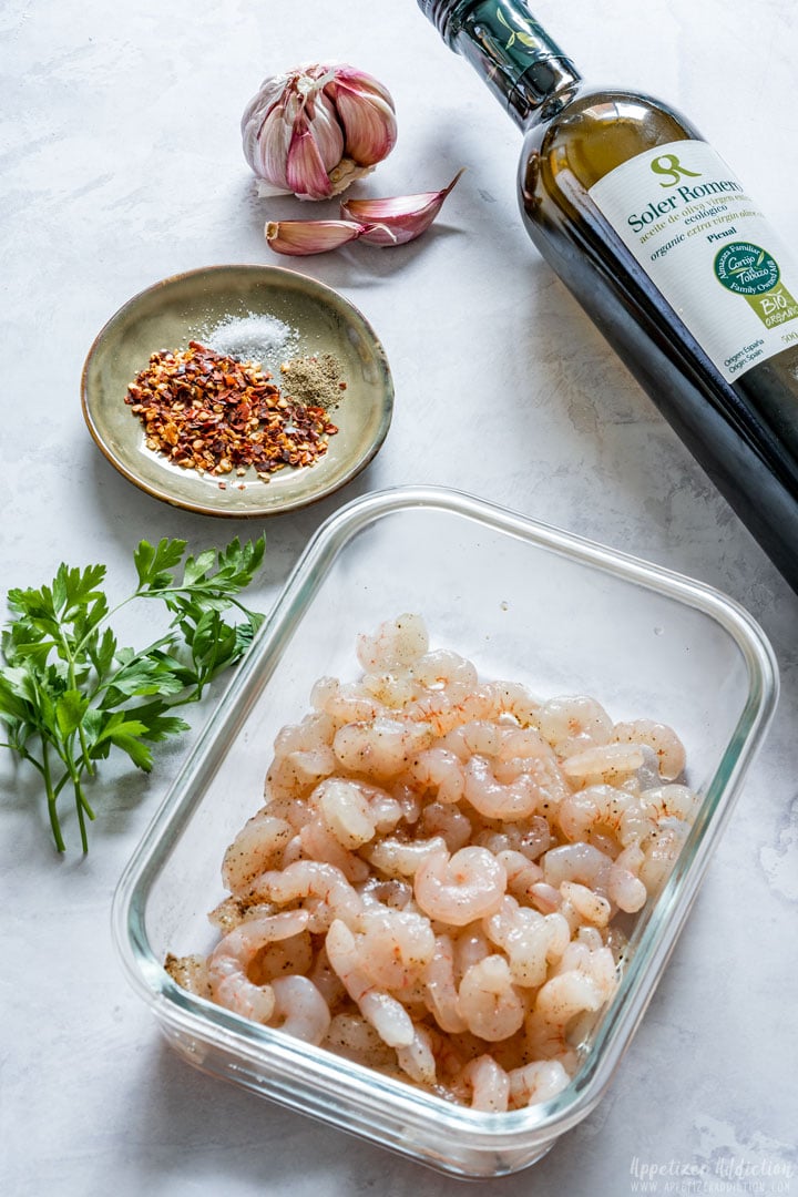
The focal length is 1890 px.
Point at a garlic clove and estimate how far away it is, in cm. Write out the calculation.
Position in the image: (397, 214)
Edges: (345, 218), (457, 181)
Size in the image = sqrt((457 - 345)**2 + (218 - 181)**2) = 118 px
True size ~ 4.6 cm
Depth = focal length * true size / size in the image = 1890 * 4.6 / 118 = 73.7 cm
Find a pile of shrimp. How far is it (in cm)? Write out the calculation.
Position in the image: (444, 872)
Edges: (246, 1016), (652, 722)
Size in the image = sqrt((652 - 246)**2 + (1016 - 722)**2) = 501 px
True size ~ 15.4 cm
Depth = focal length * true size / size in the image = 1890 * 15.4 / 501 = 58.1 cm
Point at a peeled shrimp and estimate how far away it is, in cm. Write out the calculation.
Position in the image: (366, 989)
Edges: (329, 929), (406, 1046)
Size in the image = sqrt((406 - 329)**2 + (1046 - 929)**2) = 140 px
True size ~ 4.1 cm
Depth = focal length * true size / size in the image = 1890 * 4.1 / 140 = 55.3 cm
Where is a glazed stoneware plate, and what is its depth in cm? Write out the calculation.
Position in the image: (198, 320)
Edges: (84, 378), (392, 386)
Size in the image = sqrt((392 - 84)**2 + (386 - 378)**2) = 308 px
True size ~ 11.6 cm
Depth = focal length * true size / size in the image = 1890 * 11.6 / 308 = 71.2 cm
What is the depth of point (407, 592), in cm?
67.3
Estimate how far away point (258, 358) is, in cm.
72.3
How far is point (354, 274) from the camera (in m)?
0.747
